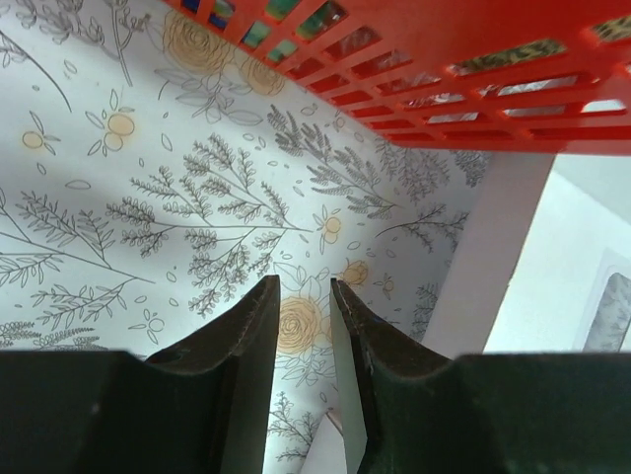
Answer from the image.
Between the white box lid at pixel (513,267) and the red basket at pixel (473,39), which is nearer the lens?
Looking at the red basket at pixel (473,39) and the white box lid at pixel (513,267), what sits nearer the lens is the red basket.
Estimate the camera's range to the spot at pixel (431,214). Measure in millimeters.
Looking through the camera, the spot at pixel (431,214) is about 288 millimeters away.
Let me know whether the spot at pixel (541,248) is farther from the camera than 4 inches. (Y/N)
Y
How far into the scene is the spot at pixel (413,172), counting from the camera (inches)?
The distance from the camera to the spot at pixel (413,172) is 11.0 inches.
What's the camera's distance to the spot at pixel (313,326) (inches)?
The spot at pixel (313,326) appears at a camera distance of 10.3 inches.
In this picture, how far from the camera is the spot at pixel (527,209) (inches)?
The spot at pixel (527,209) sits 6.9 inches from the camera.
